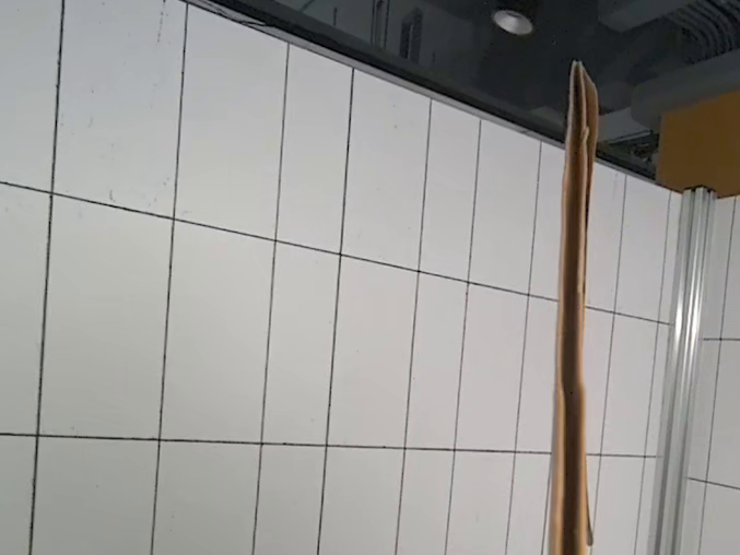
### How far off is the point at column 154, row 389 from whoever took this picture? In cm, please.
60.9

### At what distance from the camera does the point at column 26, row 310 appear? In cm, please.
57.9

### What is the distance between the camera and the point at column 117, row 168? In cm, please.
61.2

